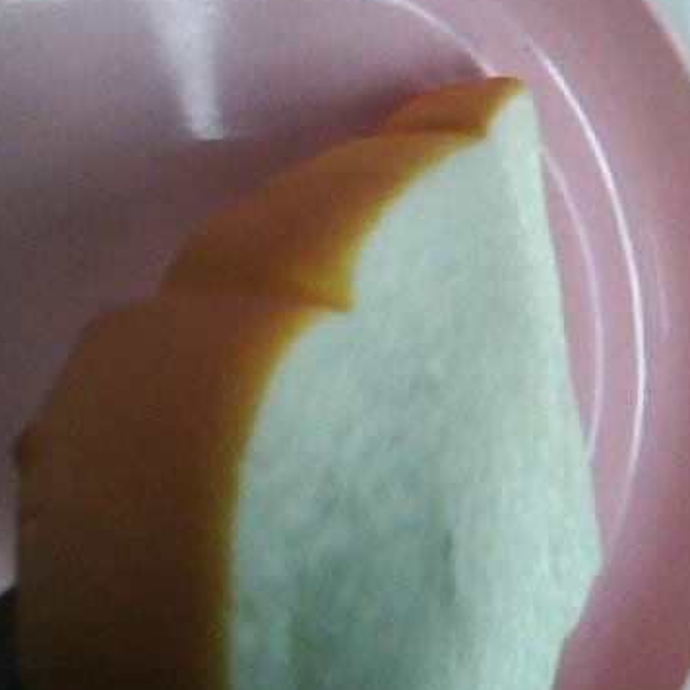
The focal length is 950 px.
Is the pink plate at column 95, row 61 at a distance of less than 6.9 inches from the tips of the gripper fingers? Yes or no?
yes
